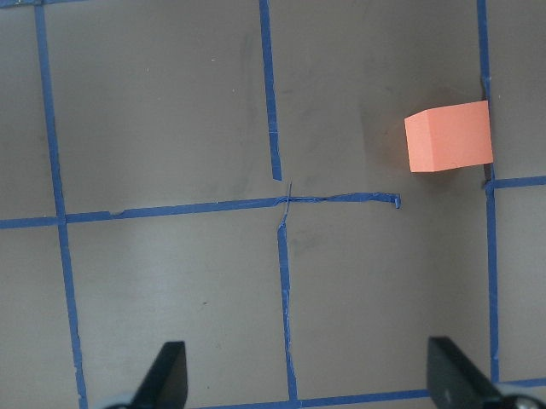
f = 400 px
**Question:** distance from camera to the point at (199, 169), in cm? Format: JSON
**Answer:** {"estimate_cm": 43.8}

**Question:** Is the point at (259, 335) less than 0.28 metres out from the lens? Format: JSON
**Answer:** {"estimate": false}

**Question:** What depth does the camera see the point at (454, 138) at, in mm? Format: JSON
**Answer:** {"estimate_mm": 379}

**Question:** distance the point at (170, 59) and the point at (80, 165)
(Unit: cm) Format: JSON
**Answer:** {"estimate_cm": 15.3}

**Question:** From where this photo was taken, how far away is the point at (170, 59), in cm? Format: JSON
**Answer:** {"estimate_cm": 42.8}

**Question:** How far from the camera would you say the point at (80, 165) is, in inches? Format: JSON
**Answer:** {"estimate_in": 17.2}

